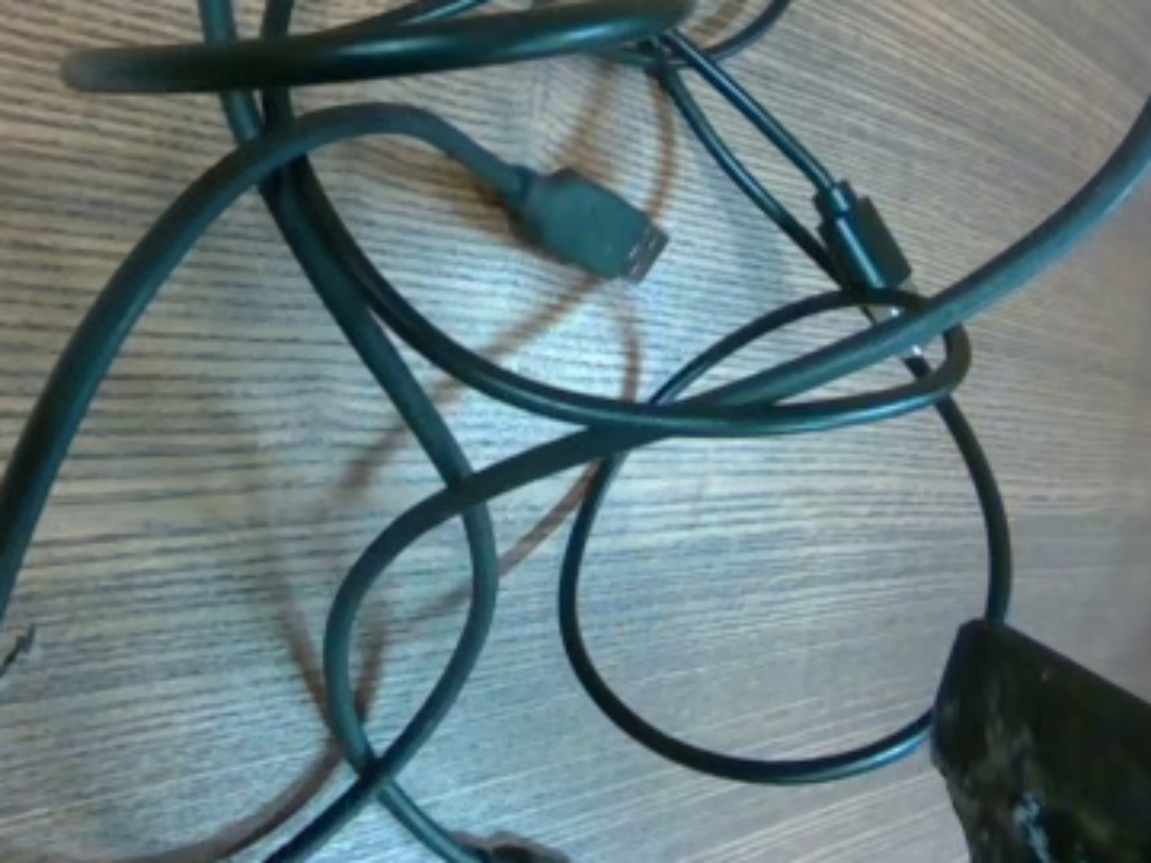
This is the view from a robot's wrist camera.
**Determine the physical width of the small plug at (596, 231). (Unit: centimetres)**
The width of the small plug at (596, 231) is 1.5 cm.

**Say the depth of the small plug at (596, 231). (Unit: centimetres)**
Seen from the camera, the small plug at (596, 231) lies at a depth of 19.2 cm.

